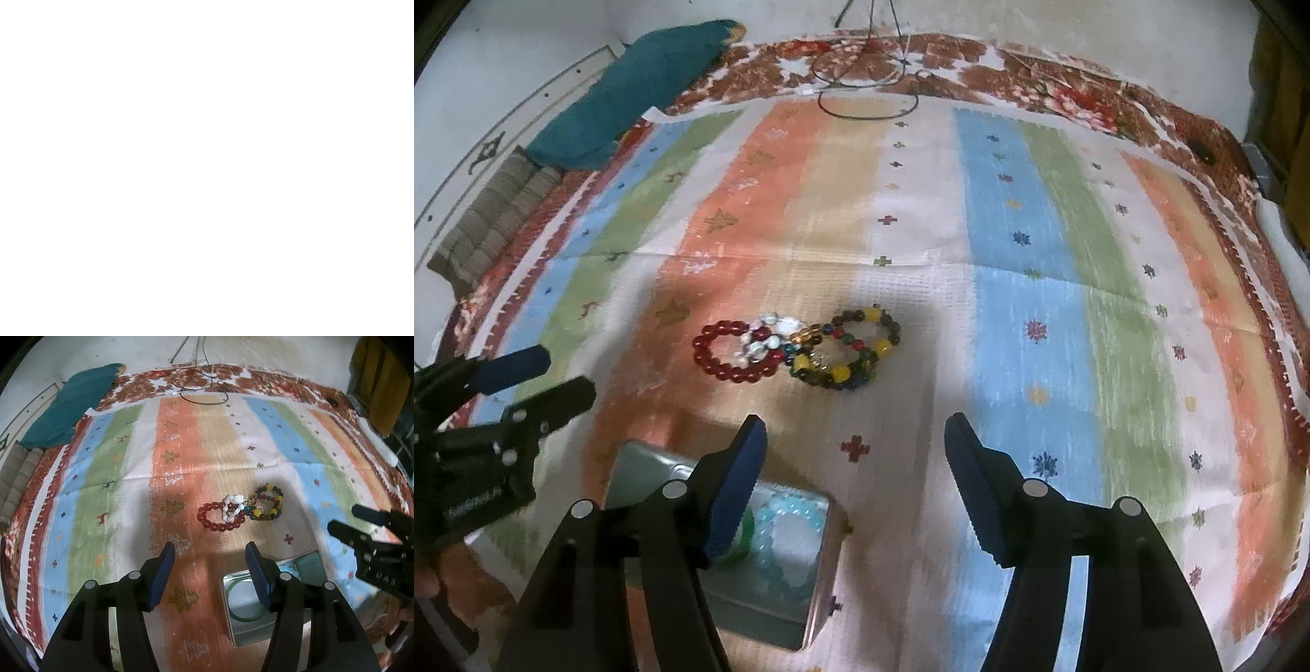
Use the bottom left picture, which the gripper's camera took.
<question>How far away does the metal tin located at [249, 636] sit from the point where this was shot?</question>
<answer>about 6.6 in</answer>
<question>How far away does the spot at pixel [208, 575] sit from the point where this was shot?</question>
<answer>about 8.5 in</answer>
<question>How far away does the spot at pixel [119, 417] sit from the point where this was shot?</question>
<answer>about 16.9 in</answer>
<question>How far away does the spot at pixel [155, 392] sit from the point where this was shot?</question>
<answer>about 20.4 in</answer>
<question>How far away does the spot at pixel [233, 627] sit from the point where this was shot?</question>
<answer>about 7.0 in</answer>
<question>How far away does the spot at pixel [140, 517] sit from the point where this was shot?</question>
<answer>about 10.0 in</answer>
